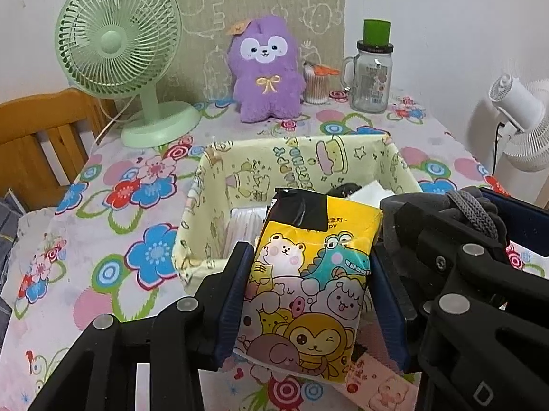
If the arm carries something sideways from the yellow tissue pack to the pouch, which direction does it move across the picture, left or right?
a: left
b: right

b

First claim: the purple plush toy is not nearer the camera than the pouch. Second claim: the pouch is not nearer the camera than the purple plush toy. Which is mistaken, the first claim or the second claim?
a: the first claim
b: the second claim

b

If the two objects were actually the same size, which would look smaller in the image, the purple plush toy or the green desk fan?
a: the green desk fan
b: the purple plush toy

b

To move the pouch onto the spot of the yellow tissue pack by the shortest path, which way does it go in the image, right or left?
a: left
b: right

a

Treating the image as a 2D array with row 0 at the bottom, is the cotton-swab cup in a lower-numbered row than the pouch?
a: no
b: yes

a

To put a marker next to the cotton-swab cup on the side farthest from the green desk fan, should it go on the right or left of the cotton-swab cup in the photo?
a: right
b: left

a

